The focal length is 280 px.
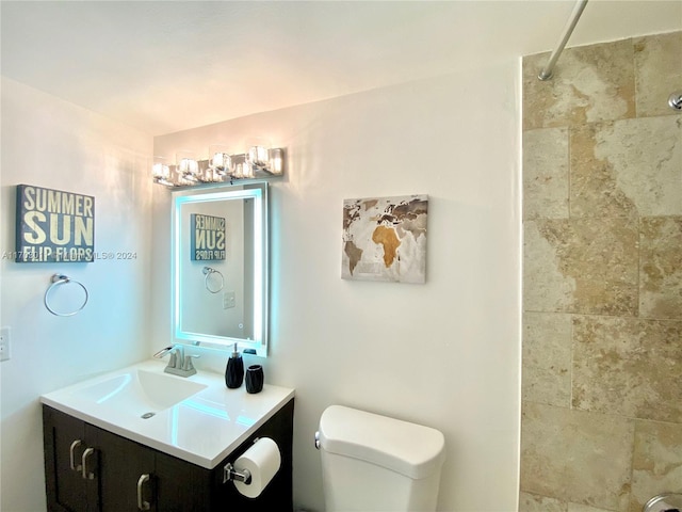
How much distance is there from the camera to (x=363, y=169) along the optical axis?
1.33 metres

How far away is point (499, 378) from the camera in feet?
3.69

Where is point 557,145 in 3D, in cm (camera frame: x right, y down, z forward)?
(79, -40, 104)

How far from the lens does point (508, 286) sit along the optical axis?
1.11m

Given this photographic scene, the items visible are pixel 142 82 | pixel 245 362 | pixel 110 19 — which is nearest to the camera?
pixel 110 19

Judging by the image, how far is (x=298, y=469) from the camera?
144 centimetres

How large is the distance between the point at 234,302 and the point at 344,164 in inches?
38.1

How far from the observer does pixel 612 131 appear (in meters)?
0.98

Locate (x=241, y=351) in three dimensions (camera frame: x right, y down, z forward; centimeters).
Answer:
(-54, 52, 155)

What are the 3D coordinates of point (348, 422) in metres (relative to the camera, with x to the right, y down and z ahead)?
(0.03, 0.71, 1.20)

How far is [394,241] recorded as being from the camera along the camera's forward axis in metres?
1.25

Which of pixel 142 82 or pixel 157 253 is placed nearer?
pixel 142 82

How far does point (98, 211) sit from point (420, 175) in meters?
1.70

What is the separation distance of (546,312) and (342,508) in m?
1.10

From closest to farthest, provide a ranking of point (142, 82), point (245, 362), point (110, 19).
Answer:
point (110, 19)
point (142, 82)
point (245, 362)

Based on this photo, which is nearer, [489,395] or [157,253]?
[489,395]

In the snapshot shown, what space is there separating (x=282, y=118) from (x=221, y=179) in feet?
1.58

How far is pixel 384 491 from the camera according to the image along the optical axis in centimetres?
105

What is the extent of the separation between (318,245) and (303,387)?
724mm

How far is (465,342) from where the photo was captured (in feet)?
3.83

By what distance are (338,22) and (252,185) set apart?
844mm

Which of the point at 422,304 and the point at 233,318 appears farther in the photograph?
the point at 233,318

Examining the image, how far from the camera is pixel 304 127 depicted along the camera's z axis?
56.6 inches
